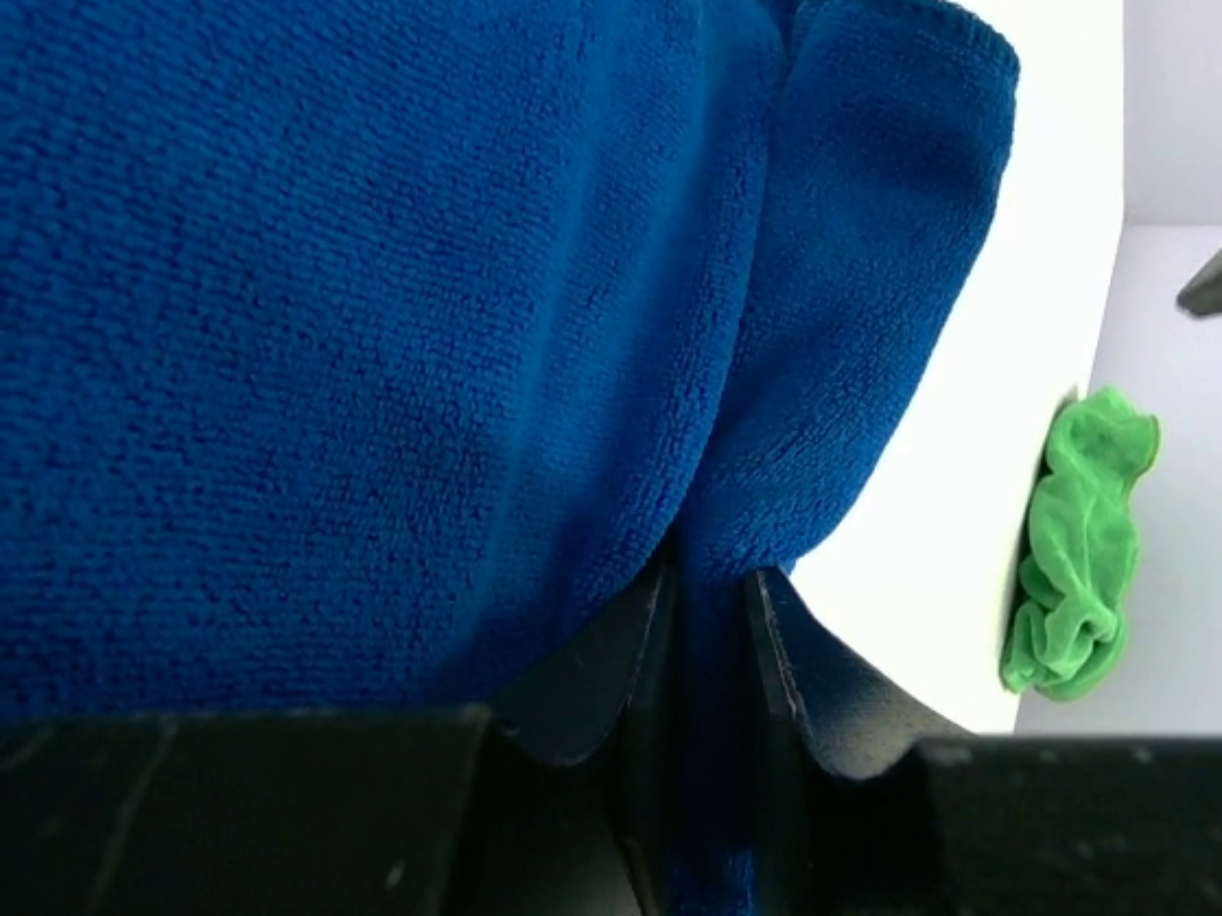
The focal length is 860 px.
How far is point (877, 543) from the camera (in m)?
0.283
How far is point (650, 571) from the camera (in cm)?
13.0
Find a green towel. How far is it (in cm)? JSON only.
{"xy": [1065, 639], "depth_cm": 48.8}
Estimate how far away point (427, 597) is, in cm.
9.6
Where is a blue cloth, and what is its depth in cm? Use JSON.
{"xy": [453, 265], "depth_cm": 9.4}
